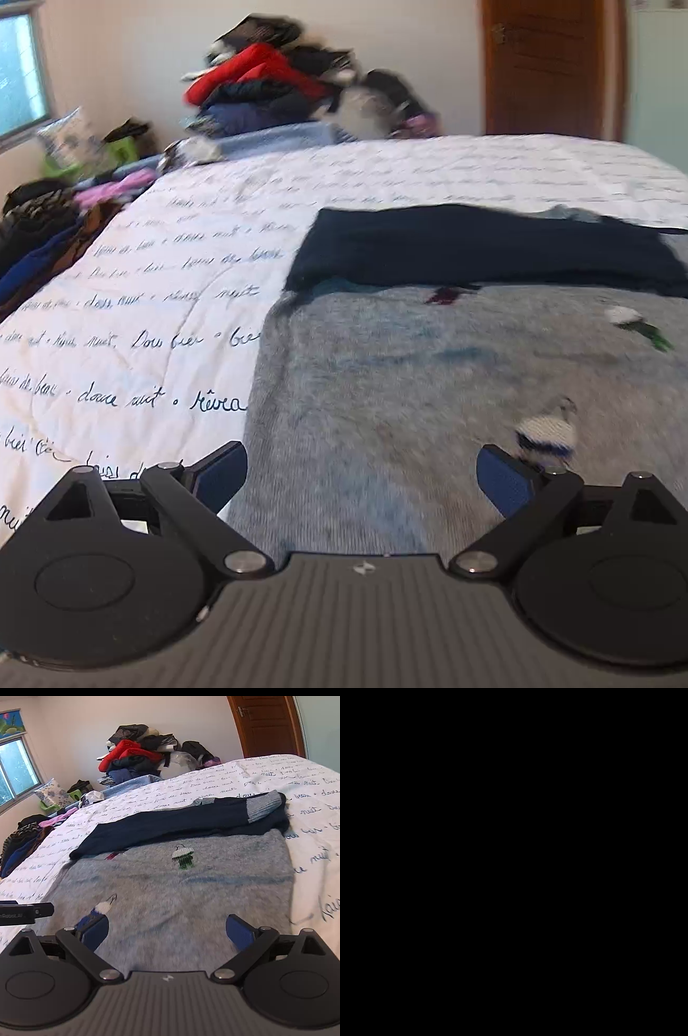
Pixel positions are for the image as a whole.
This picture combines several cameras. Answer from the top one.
Taking depth into account, the grey sweater at <474, 382> and pixel <221, 545> are 0.19 metres apart.
Pixel <213, 191> and pixel <104, 357> sit about 0.41 metres from each other.
Measured in 3D, the distance from pixel <149, 145> to pixel <217, 198> is 2.40 metres.
Weighing pixel <217, 198> against the grey sweater at <474, 382> for camera distance, the nearer is the grey sweater at <474, 382>.
Of the pair pixel <469, 66> and pixel <213, 191>, the one farther out is pixel <469, 66>.
Pixel <221, 545> appears at a camera distance of 0.06 metres.
